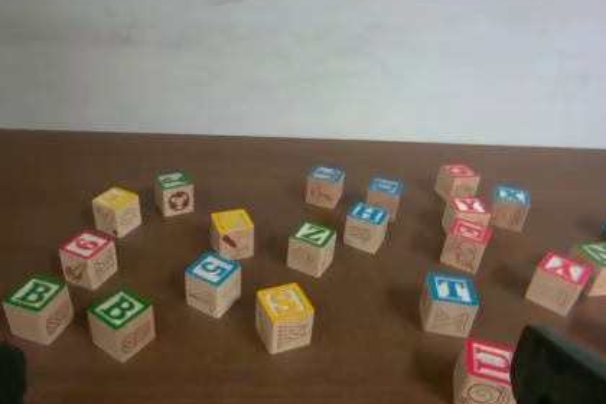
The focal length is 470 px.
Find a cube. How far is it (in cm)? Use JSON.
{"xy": [38, 305], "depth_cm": 29.7}
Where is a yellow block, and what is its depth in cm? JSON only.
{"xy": [284, 302], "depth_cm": 30.8}
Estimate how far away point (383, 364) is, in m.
0.304
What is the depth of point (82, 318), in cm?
32.9
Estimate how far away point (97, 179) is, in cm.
50.6
